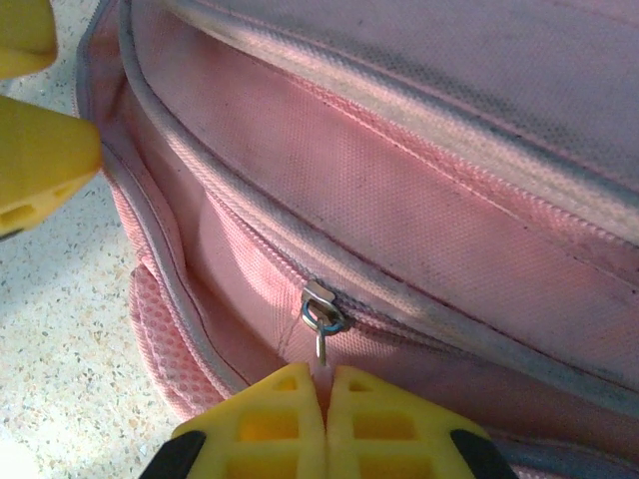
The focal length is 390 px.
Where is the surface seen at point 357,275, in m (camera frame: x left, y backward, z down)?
(-0.008, -0.086, 0.007)

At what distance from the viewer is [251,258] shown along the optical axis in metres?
0.11

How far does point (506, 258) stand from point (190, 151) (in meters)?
0.09

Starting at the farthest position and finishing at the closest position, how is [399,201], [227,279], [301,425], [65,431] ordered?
[65,431] > [227,279] > [399,201] > [301,425]

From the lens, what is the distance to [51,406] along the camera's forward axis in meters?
0.21

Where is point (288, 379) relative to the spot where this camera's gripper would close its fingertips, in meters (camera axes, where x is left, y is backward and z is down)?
(0.008, 0.011, -0.006)

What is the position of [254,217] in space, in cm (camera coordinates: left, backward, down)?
(1.7, -10.1, -0.7)

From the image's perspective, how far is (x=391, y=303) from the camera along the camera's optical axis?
0.09 metres

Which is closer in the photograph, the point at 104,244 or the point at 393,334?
the point at 393,334

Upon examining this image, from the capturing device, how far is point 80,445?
200 mm

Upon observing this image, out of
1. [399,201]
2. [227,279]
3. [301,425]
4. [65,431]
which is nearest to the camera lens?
[301,425]

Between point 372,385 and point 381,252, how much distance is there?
0.03 m

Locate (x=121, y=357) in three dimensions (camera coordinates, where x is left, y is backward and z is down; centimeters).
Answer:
(10.3, -20.0, 5.9)

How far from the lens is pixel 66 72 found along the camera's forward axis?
0.24m

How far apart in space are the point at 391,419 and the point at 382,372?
0.02m

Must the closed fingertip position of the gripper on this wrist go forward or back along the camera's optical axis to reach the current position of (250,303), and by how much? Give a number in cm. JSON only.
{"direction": "forward", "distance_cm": 2.0}

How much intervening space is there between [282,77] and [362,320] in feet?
0.23

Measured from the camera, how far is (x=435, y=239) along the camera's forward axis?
0.09m

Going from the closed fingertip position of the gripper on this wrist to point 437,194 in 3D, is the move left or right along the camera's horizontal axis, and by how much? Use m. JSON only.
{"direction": "right", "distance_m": 0.024}

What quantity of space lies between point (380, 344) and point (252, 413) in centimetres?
3.4

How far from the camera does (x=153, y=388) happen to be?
19.2 centimetres

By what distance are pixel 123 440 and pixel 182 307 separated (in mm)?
120

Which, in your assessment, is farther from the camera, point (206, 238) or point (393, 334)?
point (206, 238)

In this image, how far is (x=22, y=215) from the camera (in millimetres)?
116

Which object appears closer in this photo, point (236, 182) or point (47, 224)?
point (236, 182)

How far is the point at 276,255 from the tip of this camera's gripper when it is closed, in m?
0.04

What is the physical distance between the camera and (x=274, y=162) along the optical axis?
101 mm
